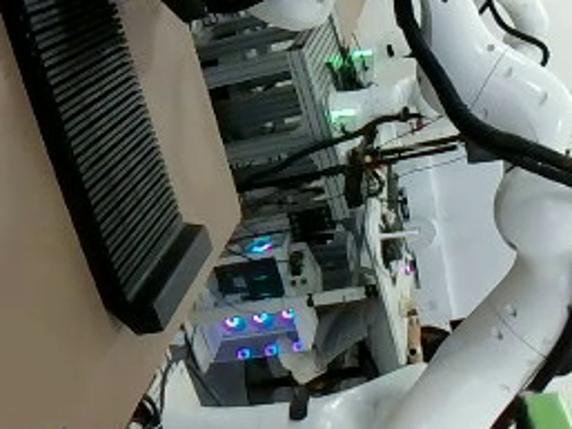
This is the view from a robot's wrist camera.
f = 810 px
which one is more distant pixel x=426, y=416 or pixel x=270, y=47
Use a full sentence.
Comparing pixel x=426, y=416 with pixel x=270, y=47, the object at greater depth is pixel x=270, y=47.
Depth of pixel x=341, y=161 from the viewer? Use a full sentence.
The z-distance from the camera to pixel x=341, y=161 is 2.66 metres.
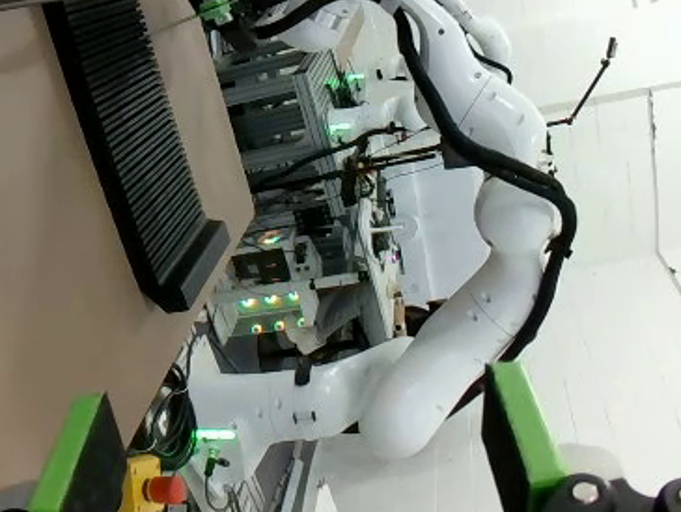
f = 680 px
which one is more distant pixel x=17, y=45 or pixel x=648, y=212
Use a full sentence.
Comparing pixel x=17, y=45 with pixel x=648, y=212, the object at greater depth is pixel x=648, y=212.
Depth of pixel x=172, y=434 from the viewer? Use a full sentence.
The z-distance from the camera to pixel x=172, y=434 is 0.96 metres.
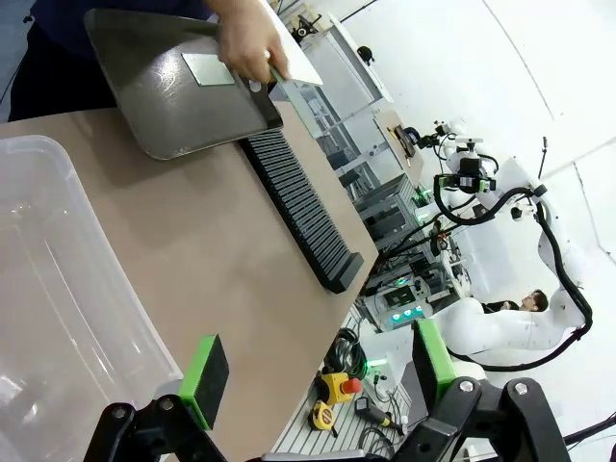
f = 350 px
which one is more distant pixel x=115, y=411 or pixel x=320, y=37
Use a full sentence.
Comparing pixel x=115, y=411 with pixel x=320, y=37, the object at greater depth is pixel x=320, y=37.
Depth of pixel x=378, y=141 from the viewer? Use a full sentence.
The z-distance from the camera to pixel x=378, y=141 is 4.24 metres.
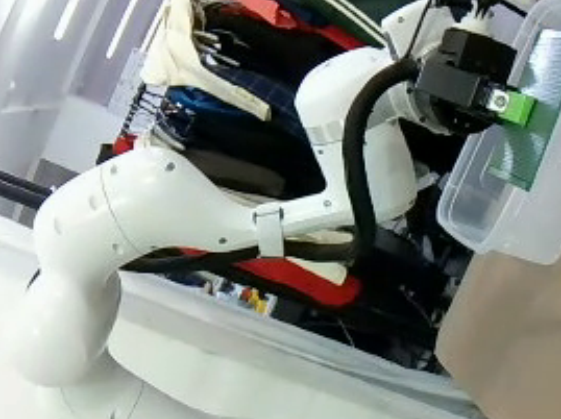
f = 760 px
which one is more distant pixel x=391, y=355 or pixel x=11, y=146
Use a full sentence.
Comparing pixel x=391, y=355 with pixel x=11, y=146, the object at greater depth is pixel x=11, y=146.
Depth of pixel x=220, y=121 from the viewer? Use a full sentence.
The z-distance from the camera to pixel x=220, y=121 is 2.05 metres.
